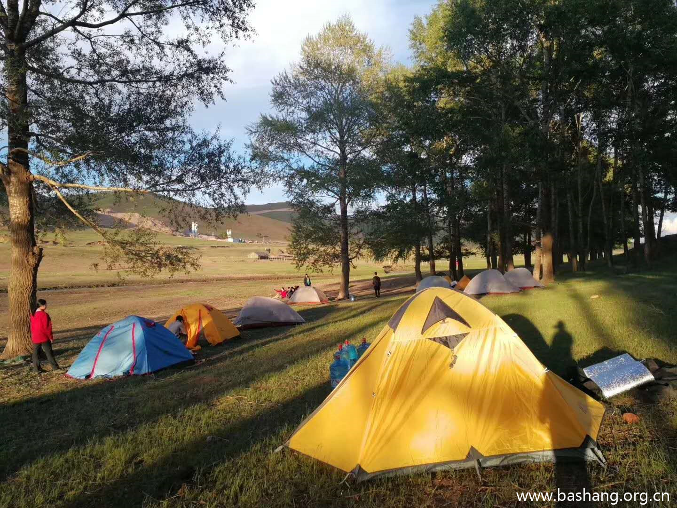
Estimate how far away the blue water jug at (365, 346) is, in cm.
769.9
